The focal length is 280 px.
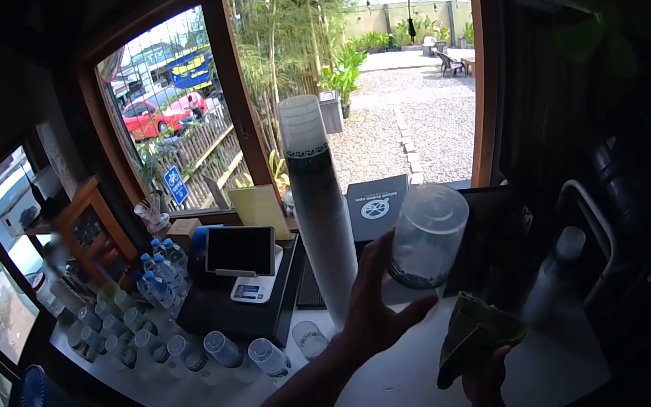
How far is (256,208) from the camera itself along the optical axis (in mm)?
913

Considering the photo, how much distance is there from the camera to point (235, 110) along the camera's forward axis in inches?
32.59

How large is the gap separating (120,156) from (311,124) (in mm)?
1070

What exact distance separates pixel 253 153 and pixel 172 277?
49.0 cm

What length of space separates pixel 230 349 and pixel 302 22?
4.40 m

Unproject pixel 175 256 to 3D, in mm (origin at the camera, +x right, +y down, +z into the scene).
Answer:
(-482, 174, 793)

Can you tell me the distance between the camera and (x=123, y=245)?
935mm

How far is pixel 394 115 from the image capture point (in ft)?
15.64

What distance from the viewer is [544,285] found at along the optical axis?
46.1 cm

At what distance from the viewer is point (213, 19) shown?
2.136 ft

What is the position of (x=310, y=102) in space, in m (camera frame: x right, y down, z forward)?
(-0.021, -0.128, 0.341)

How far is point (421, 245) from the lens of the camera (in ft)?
1.01

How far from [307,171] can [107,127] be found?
43.88 inches

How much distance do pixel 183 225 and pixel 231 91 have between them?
1.604 ft

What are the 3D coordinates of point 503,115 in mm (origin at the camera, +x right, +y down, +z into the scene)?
(494, -240, 637)

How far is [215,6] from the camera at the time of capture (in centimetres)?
62.0

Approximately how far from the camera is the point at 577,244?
37.5cm

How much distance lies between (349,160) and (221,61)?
122.81 inches
